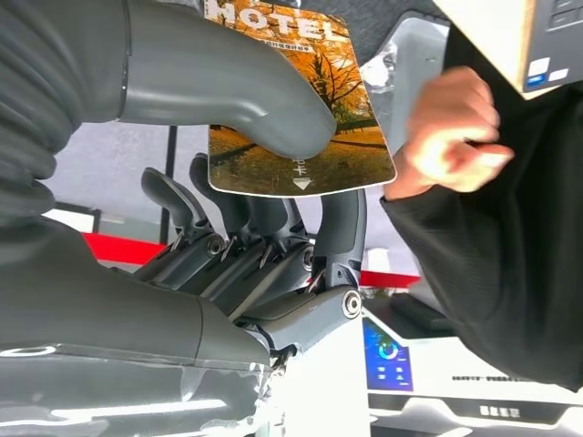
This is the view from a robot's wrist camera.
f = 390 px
Let me know whether pixel (508, 314) is farther from the camera than 20cm. Answer in JSON.
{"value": true}
Estimate the camera's range to pixel (575, 335). In centimetres, please. Answer in JSON.
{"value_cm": 50.3}
Please determine how far apart pixel (552, 250) and pixel (562, 259) are. In centimetres, please. Answer in JSON.
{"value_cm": 1.7}
dist pixel (575, 335) to pixel (508, 314)? In centimetres, please. Answer in JSON.
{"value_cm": 9.1}
What is the distance between the camera and pixel (525, 296)? In centimetres, please. Answer in JSON.
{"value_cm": 52.3}
